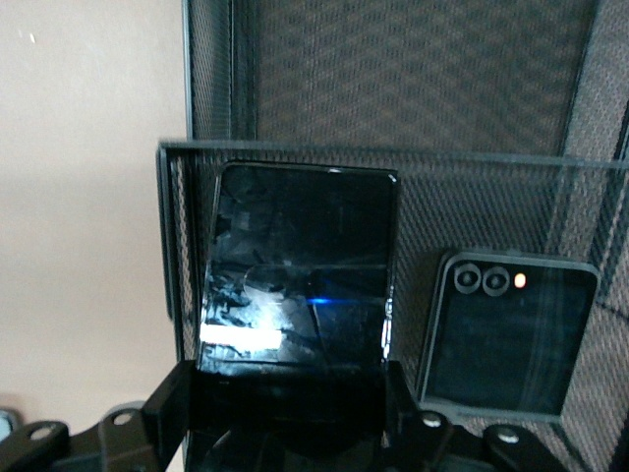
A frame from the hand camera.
spatial distance the black phone near (295, 275) to the surface at (241, 109): 16.7 cm.
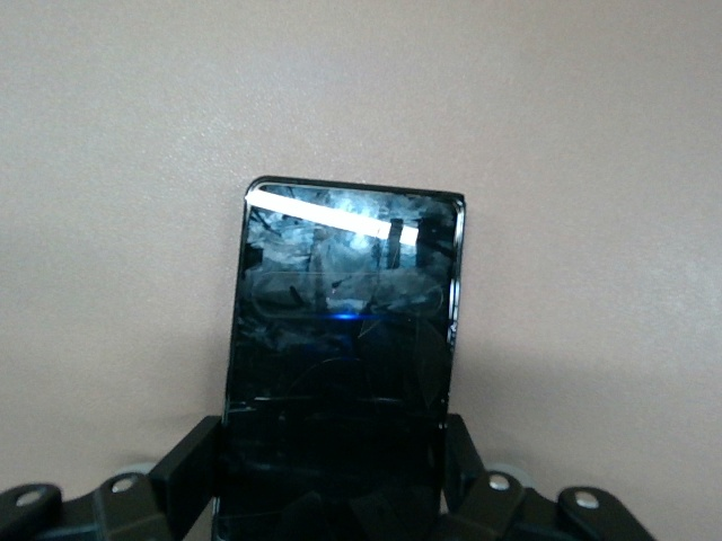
spatial distance the surface at (237, 269) to the long black phone near (344, 327): 4.1 cm.
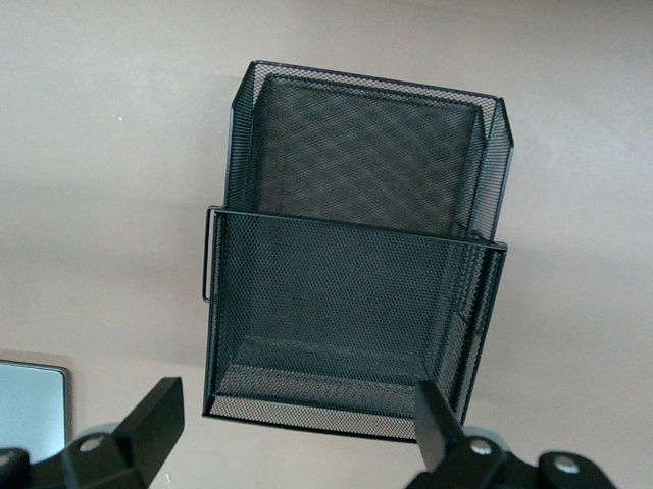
spatial distance the surface at (265, 308) to the basket near (357, 306): 11.4 cm.
